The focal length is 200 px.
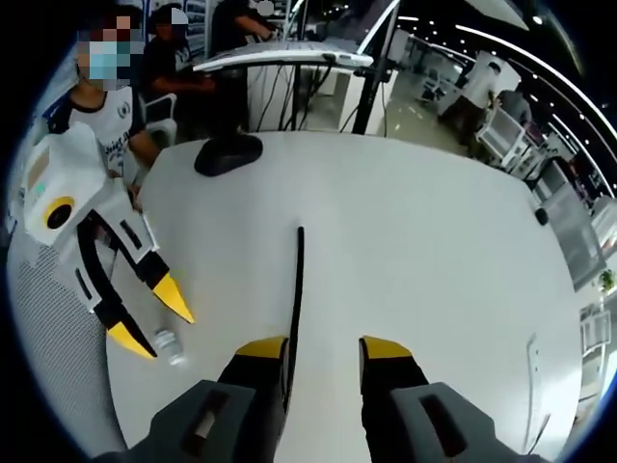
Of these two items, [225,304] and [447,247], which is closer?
[225,304]

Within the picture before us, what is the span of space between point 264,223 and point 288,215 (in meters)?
0.03

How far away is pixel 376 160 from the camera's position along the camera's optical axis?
0.996 ft

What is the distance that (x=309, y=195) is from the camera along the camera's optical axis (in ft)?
0.80

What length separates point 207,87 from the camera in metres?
0.86

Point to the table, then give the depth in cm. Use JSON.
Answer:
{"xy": [222, 222], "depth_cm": 20.7}

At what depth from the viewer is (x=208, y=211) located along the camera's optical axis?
0.21 m

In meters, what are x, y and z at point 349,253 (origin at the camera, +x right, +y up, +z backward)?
(0.034, -0.014, -0.208)

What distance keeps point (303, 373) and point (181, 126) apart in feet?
4.34

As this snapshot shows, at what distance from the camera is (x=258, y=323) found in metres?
0.16

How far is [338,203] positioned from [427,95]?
4.19 m

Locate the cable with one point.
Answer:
(299, 280)

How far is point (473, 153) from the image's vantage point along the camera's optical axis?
6.252 ft

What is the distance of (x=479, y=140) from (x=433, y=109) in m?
1.84

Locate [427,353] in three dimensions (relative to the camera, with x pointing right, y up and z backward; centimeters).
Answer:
(11.1, -11.4, -15.9)

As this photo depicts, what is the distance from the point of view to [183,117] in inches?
33.22

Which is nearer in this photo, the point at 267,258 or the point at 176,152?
the point at 267,258

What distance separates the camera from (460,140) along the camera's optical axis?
2265 mm

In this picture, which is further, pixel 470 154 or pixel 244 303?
pixel 470 154
